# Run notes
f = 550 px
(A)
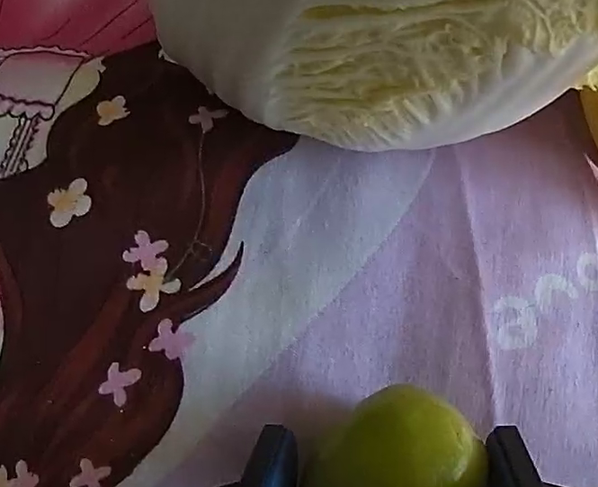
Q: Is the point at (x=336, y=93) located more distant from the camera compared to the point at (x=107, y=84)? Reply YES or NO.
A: NO
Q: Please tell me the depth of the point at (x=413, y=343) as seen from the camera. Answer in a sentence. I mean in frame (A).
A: Judging by eye, the point at (x=413, y=343) is 5.3 inches from the camera.
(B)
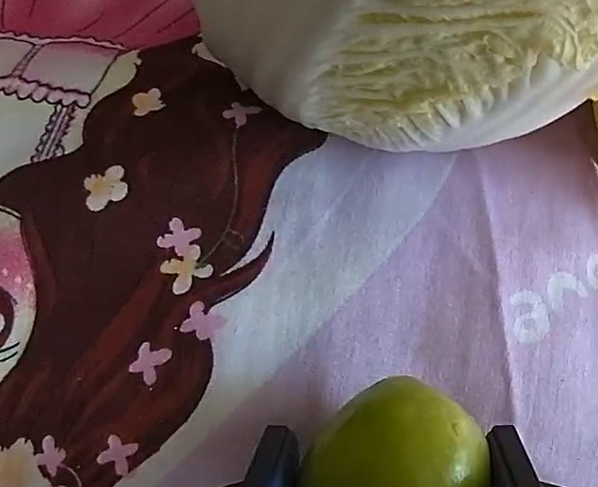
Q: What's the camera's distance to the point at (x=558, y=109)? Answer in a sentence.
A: From the lens, the point at (x=558, y=109) is about 4.4 inches away.
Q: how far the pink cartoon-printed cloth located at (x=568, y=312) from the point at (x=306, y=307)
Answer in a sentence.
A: Going straight from the pink cartoon-printed cloth located at (x=568, y=312) to the point at (x=306, y=307) covers 3.0 inches.
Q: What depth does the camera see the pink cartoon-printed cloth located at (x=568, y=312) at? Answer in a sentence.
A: The pink cartoon-printed cloth located at (x=568, y=312) appears at a camera distance of 5.7 inches.
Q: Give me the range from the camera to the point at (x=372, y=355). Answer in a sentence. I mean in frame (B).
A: The scene depth at the point at (x=372, y=355) is 5.4 inches.
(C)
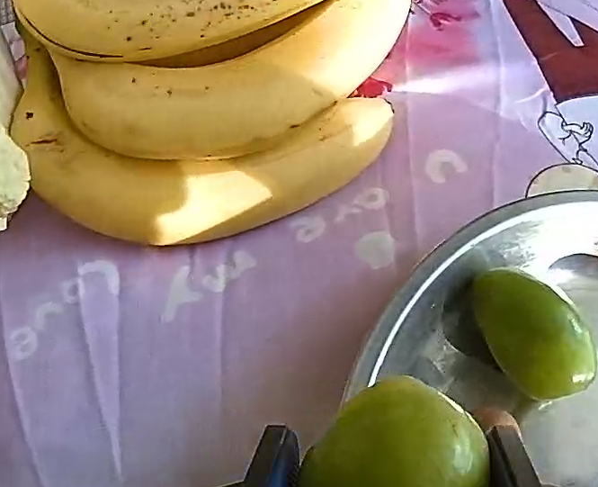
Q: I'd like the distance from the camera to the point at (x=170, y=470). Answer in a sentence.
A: The distance from the camera to the point at (x=170, y=470) is 7.2 inches.
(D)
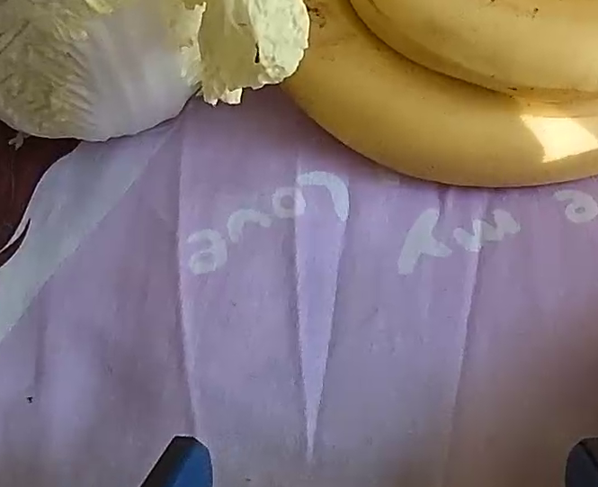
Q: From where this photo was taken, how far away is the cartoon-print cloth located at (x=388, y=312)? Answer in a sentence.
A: Judging by eye, the cartoon-print cloth located at (x=388, y=312) is 6.5 inches from the camera.
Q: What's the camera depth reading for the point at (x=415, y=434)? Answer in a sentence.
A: The distance from the camera to the point at (x=415, y=434) is 5.9 inches.
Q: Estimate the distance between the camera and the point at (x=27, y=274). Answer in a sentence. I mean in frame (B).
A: The point at (x=27, y=274) appears at a camera distance of 5.4 inches.
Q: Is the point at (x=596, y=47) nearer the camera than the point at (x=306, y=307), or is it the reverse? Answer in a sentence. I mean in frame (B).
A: Between the point at (x=596, y=47) and the point at (x=306, y=307), the one that comes first in depth is the point at (x=596, y=47).
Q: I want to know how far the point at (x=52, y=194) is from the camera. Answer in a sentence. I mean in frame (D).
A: The point at (x=52, y=194) has a depth from the camera of 7.5 inches.
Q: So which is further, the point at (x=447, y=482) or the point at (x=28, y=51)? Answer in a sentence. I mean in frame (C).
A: Between the point at (x=28, y=51) and the point at (x=447, y=482), the one that lies farther from the camera is the point at (x=28, y=51).
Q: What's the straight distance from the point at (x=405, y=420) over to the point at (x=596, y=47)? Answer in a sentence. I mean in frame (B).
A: From the point at (x=405, y=420) to the point at (x=596, y=47) it is 3.1 inches.
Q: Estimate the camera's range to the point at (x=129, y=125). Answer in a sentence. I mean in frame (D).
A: Looking through the camera, the point at (x=129, y=125) is about 7.1 inches away.
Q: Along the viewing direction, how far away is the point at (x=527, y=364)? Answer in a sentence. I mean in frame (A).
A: In camera coordinates, the point at (x=527, y=364) has a depth of 5.2 inches.
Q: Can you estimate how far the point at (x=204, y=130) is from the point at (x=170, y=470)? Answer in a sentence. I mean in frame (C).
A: The 3D distance between the point at (x=170, y=470) and the point at (x=204, y=130) comes to 4.9 inches.
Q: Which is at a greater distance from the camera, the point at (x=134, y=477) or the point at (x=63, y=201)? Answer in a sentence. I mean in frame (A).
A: Out of the point at (x=134, y=477) and the point at (x=63, y=201), the one further from the camera is the point at (x=63, y=201).
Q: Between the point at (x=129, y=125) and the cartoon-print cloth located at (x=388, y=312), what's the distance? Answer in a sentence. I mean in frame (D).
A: The actual distance between the point at (x=129, y=125) and the cartoon-print cloth located at (x=388, y=312) is close to 4.2 inches.
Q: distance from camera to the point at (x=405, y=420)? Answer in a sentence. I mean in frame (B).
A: The range from the camera to the point at (x=405, y=420) is 4.0 inches.
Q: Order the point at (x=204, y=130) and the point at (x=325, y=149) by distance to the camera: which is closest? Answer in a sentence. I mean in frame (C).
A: Comparing the point at (x=204, y=130) with the point at (x=325, y=149), the nearer to the camera is the point at (x=204, y=130).
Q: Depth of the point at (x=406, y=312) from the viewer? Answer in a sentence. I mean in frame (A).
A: The point at (x=406, y=312) has a depth from the camera of 5.4 inches.
